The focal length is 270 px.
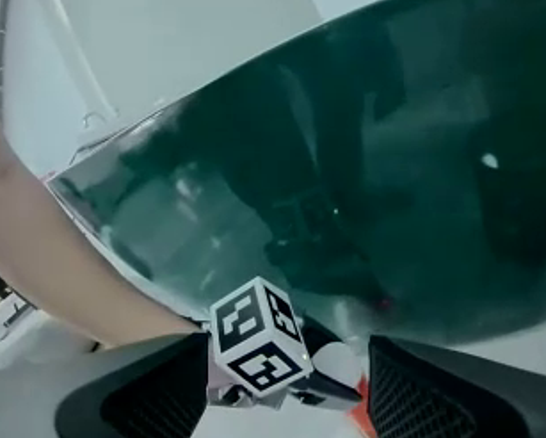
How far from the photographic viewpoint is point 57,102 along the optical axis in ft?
5.47

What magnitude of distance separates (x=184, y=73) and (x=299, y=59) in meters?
1.21

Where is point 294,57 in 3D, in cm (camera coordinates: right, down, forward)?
(1.5, -12.0, 18.1)

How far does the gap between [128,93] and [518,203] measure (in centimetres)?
180.3

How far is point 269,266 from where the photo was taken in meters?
0.34

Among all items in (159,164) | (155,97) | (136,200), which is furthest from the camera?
(155,97)

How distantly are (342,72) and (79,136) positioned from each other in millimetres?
983

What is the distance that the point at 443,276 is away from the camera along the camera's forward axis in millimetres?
276

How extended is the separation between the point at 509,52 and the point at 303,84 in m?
0.16

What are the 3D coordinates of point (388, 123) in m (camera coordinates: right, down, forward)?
(0.091, -0.075, 0.193)

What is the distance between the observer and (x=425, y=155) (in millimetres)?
199

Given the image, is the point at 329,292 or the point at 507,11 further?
the point at 329,292

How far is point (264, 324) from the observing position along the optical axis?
0.22 m

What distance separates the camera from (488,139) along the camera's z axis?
17.3 centimetres

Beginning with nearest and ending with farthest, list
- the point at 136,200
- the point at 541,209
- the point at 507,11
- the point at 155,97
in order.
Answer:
the point at 507,11, the point at 541,209, the point at 136,200, the point at 155,97

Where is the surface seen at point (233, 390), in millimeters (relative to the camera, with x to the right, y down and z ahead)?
(-47, 195, 277)

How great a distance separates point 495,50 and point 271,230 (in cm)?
26.4

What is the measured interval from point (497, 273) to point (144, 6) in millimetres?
1609

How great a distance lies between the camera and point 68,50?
1375 millimetres

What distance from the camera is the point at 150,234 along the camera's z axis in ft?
1.23

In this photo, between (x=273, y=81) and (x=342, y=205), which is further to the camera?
(x=342, y=205)

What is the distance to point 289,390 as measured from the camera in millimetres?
260

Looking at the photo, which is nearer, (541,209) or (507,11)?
(507,11)
